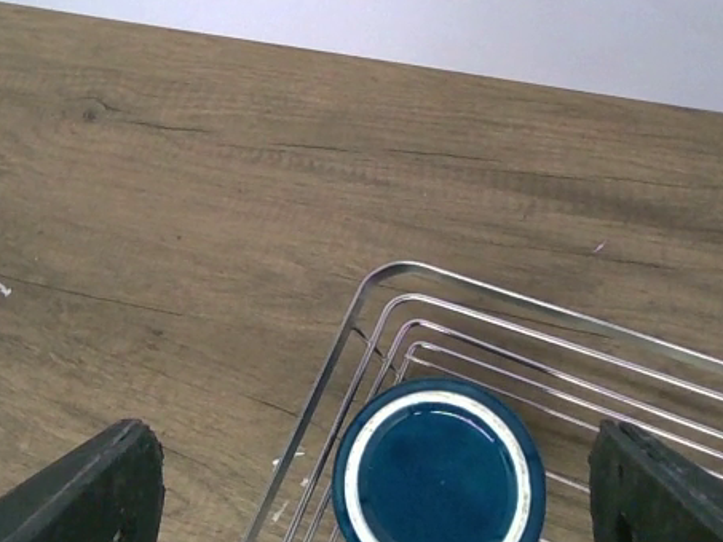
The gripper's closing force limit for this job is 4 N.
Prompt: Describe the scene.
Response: A metal wire rack or basket sits on a wood-look surface, with a round dish-like object inside it near one corner. Two dark gripper fingers show at the bottom left and right. A plain pale area runs along the top of the view.

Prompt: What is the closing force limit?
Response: The closing force limit is 4 N.

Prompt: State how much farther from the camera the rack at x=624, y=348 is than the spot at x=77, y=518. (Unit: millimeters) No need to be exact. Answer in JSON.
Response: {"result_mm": 288}

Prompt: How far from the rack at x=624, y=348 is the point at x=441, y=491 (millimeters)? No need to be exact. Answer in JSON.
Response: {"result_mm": 174}

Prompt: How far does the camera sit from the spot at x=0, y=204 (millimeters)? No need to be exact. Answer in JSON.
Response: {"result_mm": 455}

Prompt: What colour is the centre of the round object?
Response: Dark teal blue.

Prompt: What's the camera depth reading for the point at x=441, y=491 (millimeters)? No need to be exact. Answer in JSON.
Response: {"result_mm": 241}

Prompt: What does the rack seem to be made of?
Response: It seems to be made of shiny metal wire.

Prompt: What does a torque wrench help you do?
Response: It helps you tighten a bolt or nut to a set torque.

